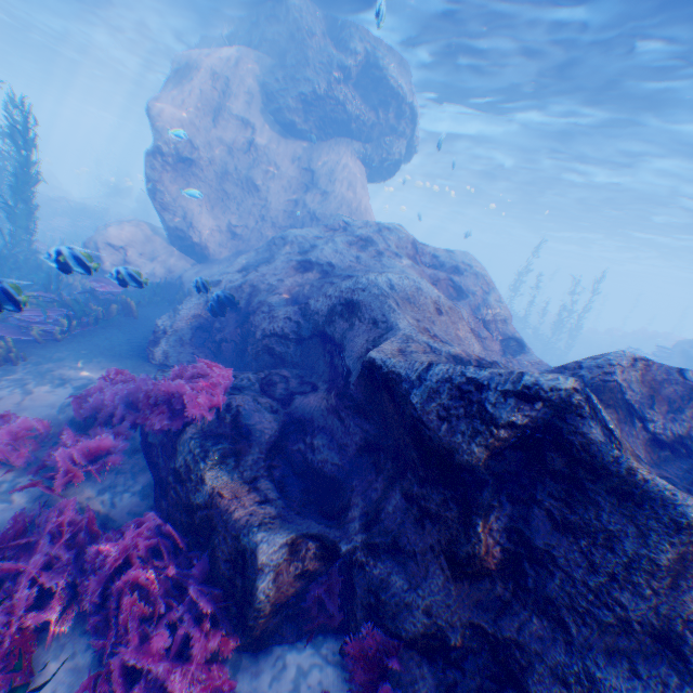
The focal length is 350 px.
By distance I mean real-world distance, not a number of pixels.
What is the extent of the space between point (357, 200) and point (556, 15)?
8.21 meters

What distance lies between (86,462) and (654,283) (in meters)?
87.4

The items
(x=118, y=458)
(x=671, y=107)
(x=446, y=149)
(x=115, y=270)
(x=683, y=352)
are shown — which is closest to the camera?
(x=118, y=458)

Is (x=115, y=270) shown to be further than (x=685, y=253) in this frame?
No

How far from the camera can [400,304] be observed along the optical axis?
20.2ft

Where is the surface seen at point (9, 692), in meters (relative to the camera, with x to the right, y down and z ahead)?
(-3.03, 3.11, 3.12)

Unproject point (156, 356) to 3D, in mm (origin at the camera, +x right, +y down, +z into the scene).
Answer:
(-4375, 237, 7977)

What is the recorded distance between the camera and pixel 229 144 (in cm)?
1341

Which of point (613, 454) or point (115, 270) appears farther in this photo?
point (115, 270)

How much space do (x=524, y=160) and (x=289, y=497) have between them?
26406 millimetres

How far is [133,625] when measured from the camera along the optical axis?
11.6 feet

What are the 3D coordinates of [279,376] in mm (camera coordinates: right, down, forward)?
(-1254, 561, 6527)

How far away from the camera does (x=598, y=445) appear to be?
10.0ft

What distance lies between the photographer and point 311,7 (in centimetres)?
1327

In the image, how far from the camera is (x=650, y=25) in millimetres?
10031

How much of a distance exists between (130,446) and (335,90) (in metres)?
14.3

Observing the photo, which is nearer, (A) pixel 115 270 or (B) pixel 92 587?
(B) pixel 92 587

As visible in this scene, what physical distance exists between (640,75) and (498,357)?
12.3 meters

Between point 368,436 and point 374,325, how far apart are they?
6.25ft

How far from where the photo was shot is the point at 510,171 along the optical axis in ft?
84.8

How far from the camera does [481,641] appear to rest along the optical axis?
3164 millimetres

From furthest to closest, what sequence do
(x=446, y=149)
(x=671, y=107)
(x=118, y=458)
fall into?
(x=446, y=149) → (x=671, y=107) → (x=118, y=458)

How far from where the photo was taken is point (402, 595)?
11.4 ft
